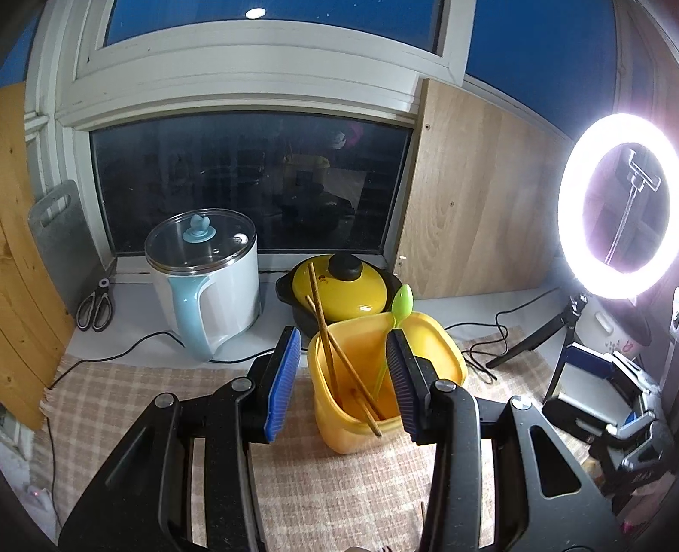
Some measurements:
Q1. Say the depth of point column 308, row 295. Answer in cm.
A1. 36.7 cm

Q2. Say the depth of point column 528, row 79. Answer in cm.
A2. 36.9 cm

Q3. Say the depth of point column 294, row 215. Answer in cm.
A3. 50.8 cm

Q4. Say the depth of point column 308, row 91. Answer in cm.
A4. 31.1 cm

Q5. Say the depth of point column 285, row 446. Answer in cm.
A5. 26.6 cm

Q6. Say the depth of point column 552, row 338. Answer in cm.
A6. 47.1 cm

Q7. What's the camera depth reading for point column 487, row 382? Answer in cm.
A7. 37.6 cm

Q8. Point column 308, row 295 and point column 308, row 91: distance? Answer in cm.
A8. 29.6 cm

